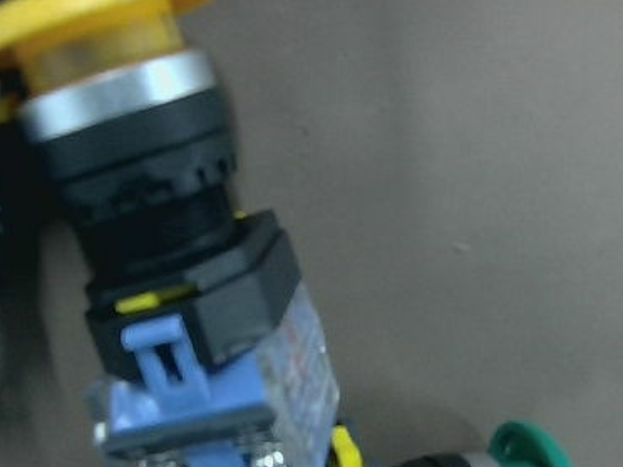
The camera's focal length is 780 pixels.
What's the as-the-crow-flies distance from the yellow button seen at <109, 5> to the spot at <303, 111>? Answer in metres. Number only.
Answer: 0.050
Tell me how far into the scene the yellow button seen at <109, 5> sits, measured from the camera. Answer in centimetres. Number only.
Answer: 9.9
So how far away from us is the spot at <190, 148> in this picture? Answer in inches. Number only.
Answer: 4.2
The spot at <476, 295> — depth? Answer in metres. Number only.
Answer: 0.158
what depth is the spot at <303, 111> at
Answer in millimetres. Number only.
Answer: 143
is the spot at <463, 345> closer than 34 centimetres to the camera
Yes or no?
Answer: yes
